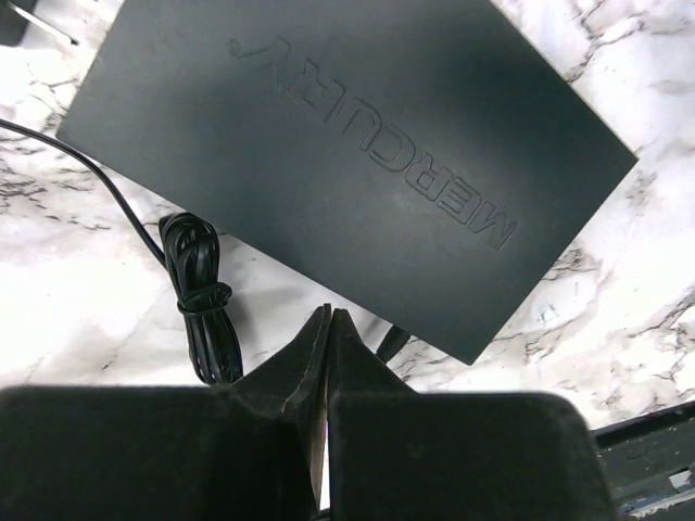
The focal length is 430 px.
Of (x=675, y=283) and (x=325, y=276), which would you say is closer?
(x=325, y=276)

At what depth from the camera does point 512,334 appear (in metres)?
0.202

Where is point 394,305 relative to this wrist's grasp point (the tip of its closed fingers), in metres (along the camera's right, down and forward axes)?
(0.022, -0.005, 0.002)

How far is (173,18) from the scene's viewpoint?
10.6 centimetres

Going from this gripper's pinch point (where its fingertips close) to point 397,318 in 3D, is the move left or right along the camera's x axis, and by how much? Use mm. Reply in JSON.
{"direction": "right", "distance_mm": 24}

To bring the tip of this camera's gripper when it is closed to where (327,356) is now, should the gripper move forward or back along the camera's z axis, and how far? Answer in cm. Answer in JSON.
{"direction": "back", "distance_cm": 4.6}

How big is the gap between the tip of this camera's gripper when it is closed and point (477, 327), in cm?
5.7

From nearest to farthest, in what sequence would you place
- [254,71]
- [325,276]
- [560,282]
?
[254,71] < [325,276] < [560,282]

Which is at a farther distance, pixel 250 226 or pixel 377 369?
pixel 250 226

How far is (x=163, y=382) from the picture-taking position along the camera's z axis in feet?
0.562

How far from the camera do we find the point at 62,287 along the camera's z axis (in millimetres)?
148

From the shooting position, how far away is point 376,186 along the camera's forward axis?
5.25 inches

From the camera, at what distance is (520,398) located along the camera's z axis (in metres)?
0.033

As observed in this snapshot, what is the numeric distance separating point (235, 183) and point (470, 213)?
0.077 metres

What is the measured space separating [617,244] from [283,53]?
0.171 m

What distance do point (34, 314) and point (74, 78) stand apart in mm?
83

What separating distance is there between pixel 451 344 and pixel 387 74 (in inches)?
3.91

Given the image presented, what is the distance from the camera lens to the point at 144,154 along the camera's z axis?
116 millimetres

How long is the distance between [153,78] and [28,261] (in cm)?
8.2

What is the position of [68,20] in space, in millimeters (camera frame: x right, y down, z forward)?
(-81, -71, 121)

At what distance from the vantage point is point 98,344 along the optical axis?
159mm

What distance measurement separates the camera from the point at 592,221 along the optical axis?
0.617 feet

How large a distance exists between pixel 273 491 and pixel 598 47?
0.606ft

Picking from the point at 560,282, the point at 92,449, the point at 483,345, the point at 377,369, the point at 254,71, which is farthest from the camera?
the point at 560,282

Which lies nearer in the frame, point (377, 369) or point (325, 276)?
point (377, 369)

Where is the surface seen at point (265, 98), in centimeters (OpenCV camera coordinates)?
(-2.3, -4.6, 11.7)

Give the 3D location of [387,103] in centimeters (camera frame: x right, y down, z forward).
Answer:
(1.1, -4.8, 12.5)
